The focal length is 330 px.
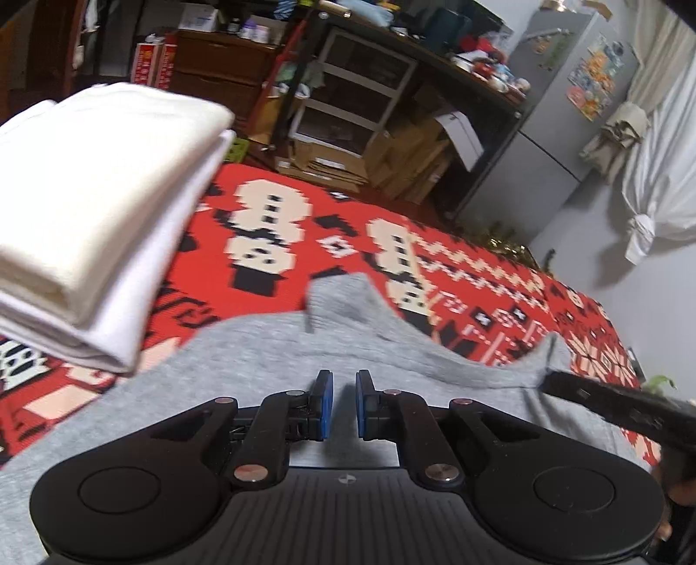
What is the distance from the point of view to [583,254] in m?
1.32

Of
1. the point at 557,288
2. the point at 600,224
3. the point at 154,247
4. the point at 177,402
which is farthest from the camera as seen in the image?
the point at 600,224

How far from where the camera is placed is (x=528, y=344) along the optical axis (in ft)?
1.00

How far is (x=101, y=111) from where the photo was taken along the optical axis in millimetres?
149

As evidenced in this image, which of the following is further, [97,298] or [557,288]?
[557,288]

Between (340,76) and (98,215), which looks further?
(340,76)

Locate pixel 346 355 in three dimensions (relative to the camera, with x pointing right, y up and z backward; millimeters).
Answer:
(-1, -31, -190)

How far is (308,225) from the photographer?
277mm

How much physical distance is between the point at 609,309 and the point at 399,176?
3.952ft

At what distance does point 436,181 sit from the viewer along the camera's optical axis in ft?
4.93

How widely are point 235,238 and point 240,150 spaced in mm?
1158

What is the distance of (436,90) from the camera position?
4.237 ft

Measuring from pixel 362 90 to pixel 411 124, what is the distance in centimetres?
31.2

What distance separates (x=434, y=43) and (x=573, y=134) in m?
0.77

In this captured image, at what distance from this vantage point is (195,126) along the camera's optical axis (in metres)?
0.18

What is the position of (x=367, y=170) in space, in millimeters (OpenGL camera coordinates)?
(97, 672, -1549)

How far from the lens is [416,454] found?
66 millimetres

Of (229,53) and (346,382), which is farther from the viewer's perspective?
(229,53)

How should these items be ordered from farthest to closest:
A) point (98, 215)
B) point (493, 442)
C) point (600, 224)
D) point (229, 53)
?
1. point (600, 224)
2. point (229, 53)
3. point (98, 215)
4. point (493, 442)

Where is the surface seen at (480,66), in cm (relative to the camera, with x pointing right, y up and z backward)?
(57.3, 102.9, -104.3)

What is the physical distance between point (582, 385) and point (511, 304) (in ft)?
0.59

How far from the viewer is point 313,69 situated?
4.089 feet

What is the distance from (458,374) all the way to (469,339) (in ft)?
0.22
